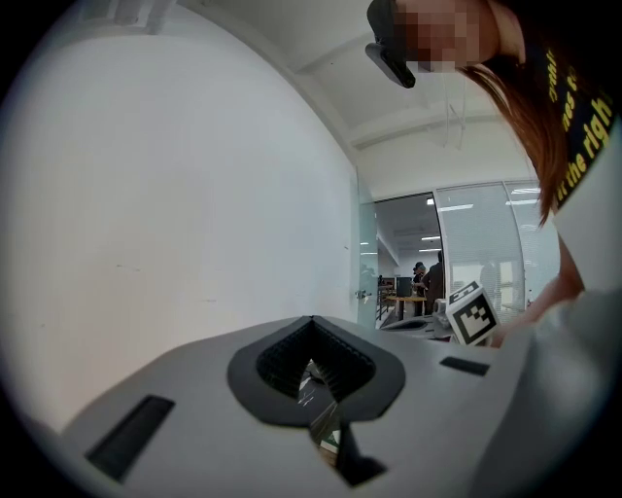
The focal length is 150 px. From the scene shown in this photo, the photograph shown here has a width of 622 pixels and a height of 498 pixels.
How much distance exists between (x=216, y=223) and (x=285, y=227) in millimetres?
329

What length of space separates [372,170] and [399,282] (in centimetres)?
242.6

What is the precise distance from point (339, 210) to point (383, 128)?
173.6cm

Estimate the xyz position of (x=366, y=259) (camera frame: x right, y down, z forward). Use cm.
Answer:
(57.7, 12.9, 145.9)

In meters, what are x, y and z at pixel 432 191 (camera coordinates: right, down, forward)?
(1.656, -0.758, 1.587)

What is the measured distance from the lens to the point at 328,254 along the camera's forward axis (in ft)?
3.351

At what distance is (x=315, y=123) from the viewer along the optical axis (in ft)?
3.359

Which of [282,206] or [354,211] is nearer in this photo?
[282,206]

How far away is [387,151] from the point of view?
2062 mm

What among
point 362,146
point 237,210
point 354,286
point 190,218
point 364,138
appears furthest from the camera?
point 362,146

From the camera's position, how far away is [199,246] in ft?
1.327

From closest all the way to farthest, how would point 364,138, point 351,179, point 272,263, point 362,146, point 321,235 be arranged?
point 272,263
point 321,235
point 351,179
point 364,138
point 362,146

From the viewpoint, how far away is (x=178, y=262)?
349 mm

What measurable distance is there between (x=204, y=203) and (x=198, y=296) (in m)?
0.304

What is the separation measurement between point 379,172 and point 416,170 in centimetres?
57.7

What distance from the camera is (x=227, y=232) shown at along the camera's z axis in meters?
0.486

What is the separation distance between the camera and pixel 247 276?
536 mm

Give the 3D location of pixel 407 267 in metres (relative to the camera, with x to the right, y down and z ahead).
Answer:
(3.723, 0.818, 5.036)

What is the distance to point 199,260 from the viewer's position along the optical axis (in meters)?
0.402

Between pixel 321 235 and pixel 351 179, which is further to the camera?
pixel 351 179

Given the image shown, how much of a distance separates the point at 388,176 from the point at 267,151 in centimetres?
207.6

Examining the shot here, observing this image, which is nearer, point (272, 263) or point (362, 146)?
point (272, 263)

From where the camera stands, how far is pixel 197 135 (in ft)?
1.223
